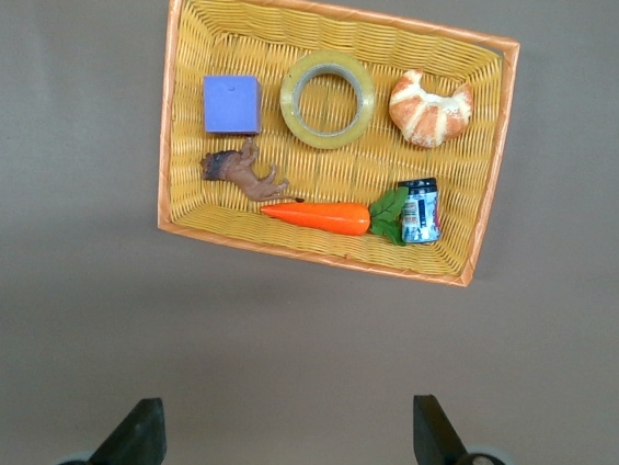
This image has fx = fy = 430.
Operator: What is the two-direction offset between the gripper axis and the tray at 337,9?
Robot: right 3.6 cm, up 28.5 cm
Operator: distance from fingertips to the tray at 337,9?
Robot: ~43.9 cm
